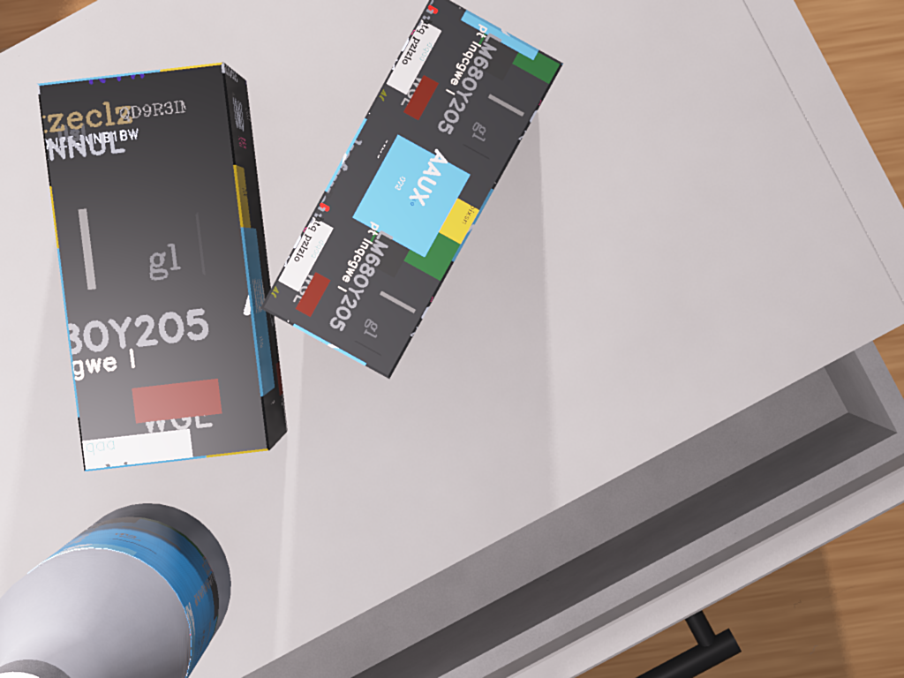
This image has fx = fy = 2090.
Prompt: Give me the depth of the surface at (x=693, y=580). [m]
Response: 0.778

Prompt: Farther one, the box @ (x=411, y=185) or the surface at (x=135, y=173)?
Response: surface at (x=135, y=173)

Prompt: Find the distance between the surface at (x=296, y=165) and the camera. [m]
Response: 0.754

